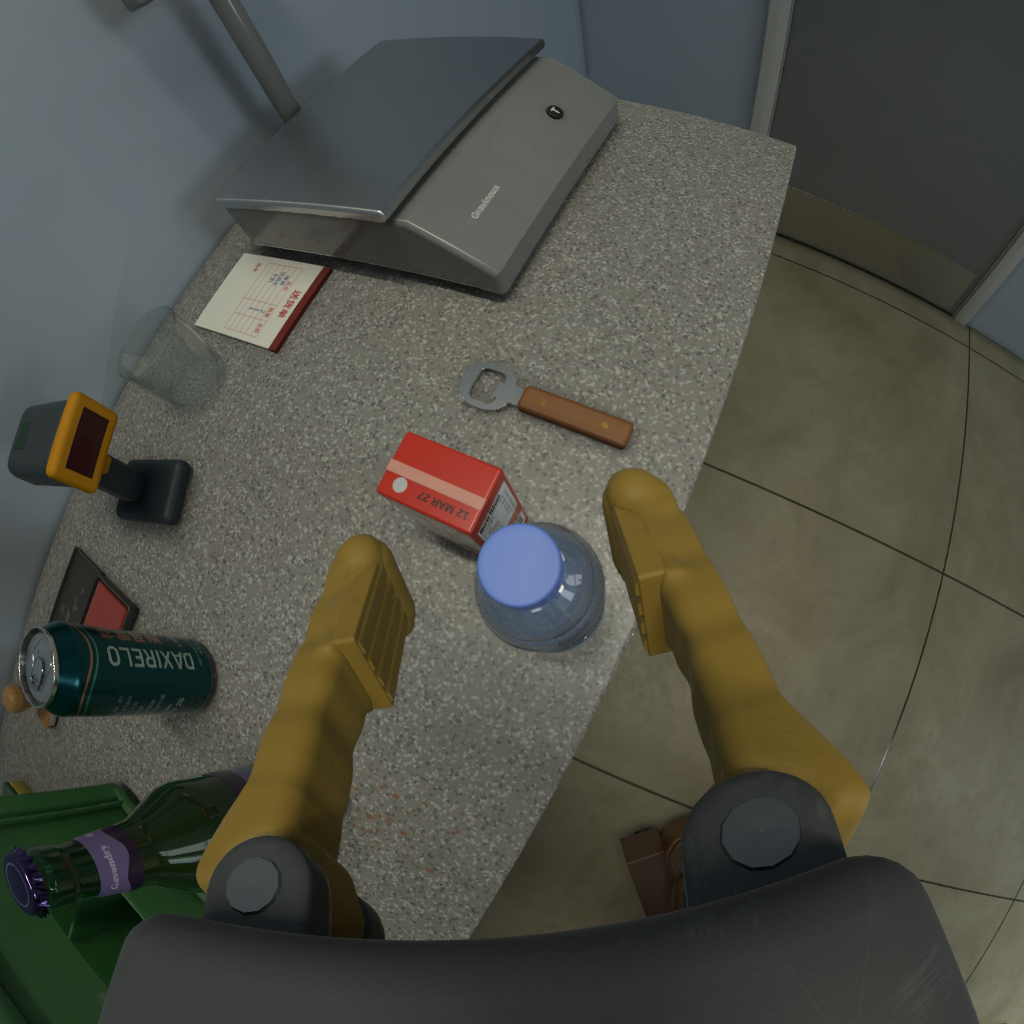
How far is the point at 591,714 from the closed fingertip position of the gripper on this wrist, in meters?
0.245

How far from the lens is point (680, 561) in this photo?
0.098m

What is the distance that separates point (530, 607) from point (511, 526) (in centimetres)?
3.1

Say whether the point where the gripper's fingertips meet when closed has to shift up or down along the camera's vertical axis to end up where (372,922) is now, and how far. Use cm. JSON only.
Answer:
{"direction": "down", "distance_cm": 5.2}

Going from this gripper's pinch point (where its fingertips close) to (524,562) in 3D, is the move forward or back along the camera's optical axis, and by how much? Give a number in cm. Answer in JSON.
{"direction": "forward", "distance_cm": 5.4}

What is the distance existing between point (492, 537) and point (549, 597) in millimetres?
31

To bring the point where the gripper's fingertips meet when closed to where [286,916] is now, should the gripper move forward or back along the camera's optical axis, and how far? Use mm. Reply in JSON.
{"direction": "back", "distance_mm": 87}

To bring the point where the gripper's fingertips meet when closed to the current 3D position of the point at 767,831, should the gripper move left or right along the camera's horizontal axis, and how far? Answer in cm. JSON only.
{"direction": "right", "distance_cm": 3.0}

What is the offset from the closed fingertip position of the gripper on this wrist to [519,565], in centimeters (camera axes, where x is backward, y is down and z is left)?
(-5.4, 0.8, -0.5)

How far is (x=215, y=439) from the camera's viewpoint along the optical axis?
45.4cm

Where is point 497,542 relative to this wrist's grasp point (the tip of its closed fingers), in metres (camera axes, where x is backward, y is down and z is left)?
(-0.058, 0.000, 0.003)

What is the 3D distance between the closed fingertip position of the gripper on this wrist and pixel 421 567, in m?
0.259

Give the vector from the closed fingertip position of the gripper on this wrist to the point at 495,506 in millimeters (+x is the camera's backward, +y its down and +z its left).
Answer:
(-159, -14, 7)

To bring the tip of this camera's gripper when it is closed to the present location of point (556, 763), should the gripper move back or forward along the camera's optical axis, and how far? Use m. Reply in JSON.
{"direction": "forward", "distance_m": 0.196}

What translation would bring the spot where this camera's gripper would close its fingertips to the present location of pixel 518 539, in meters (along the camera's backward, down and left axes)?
(-0.057, -0.001, -0.005)

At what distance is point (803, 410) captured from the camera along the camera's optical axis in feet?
4.190

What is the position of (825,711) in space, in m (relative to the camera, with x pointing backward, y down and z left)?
(-1.073, 0.488, -0.767)

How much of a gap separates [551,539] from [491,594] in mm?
29

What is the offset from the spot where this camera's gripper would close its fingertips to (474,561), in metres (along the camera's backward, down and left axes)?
(-0.244, 0.025, 0.025)

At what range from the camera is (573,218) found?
0.451m
